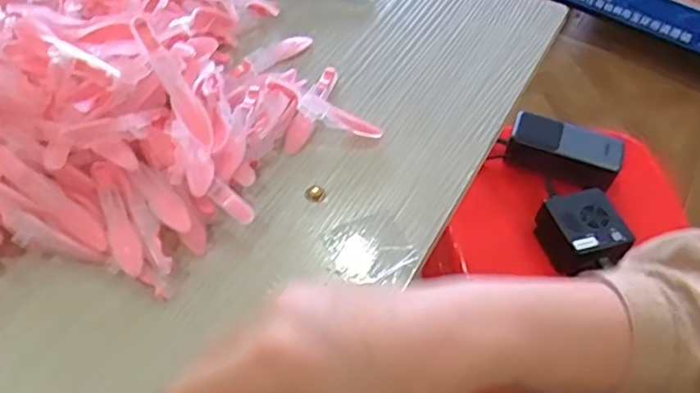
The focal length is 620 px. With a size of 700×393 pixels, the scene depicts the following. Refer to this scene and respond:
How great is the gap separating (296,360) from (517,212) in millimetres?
514

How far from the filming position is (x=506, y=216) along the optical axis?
687mm

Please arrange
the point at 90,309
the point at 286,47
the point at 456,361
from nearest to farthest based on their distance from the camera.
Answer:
the point at 456,361, the point at 90,309, the point at 286,47

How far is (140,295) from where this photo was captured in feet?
1.039

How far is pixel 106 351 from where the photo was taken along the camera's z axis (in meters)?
0.300

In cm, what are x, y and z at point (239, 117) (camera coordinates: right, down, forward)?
(-6.7, -4.8, 37.5)

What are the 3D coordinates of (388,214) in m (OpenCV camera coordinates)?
(0.023, 0.010, 0.359)

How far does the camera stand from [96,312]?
31.3 centimetres

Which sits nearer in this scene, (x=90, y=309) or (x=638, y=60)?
(x=90, y=309)

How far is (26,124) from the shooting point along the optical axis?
336 mm

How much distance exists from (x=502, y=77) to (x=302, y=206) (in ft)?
0.582

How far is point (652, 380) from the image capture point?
10.62 inches

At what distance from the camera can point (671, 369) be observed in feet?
0.887

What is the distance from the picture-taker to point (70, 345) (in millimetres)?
302

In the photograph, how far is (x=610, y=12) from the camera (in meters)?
1.537

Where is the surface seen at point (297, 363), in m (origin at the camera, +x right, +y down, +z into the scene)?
(-0.019, 0.059, 0.220)

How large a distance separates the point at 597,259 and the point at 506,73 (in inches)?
11.00

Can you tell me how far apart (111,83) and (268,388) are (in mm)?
189

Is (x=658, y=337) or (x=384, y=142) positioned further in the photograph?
(x=384, y=142)

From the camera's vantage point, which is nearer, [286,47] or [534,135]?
[286,47]

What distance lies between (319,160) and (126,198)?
4.55 inches

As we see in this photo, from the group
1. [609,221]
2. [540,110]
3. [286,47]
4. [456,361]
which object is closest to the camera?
[456,361]

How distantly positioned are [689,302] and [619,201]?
0.504m
